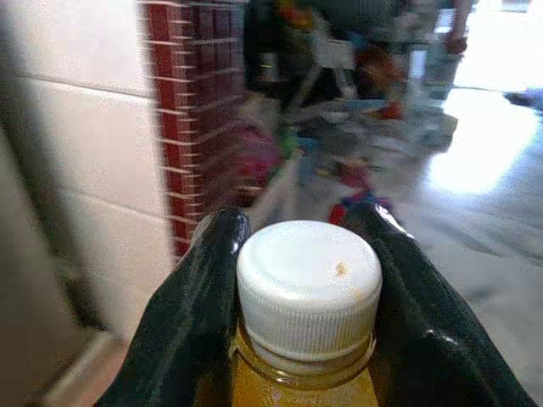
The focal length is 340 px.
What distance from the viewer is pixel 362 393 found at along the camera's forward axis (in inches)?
2.61

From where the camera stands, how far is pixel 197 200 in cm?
56.3

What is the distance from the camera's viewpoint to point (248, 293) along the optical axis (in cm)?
6.3

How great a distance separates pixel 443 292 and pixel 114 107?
590mm

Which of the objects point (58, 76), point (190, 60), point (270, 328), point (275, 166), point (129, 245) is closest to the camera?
point (270, 328)

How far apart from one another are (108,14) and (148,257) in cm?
44.0

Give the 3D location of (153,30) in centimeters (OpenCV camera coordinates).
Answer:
(-15.6, -22.2, 45.2)

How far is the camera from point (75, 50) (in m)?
0.531

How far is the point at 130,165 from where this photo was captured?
1.960 ft

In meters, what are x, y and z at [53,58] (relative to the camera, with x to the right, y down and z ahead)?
(-0.354, -0.229, 0.555)

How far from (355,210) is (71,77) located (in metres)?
0.619

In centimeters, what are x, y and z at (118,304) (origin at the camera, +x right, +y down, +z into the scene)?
(-38.0, 26.1, 84.7)

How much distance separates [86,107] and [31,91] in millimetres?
110

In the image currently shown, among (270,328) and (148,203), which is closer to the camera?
(270,328)

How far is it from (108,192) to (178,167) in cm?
20.3

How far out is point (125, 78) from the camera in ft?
1.694

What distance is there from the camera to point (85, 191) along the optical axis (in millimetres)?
680

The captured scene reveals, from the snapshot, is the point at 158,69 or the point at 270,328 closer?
the point at 270,328

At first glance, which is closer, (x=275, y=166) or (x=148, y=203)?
(x=148, y=203)

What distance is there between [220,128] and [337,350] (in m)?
0.512

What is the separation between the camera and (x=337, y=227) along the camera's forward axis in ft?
0.247

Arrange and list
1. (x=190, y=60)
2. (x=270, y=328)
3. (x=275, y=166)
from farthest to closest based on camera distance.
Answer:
(x=275, y=166) → (x=190, y=60) → (x=270, y=328)

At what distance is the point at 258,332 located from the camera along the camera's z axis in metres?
0.063
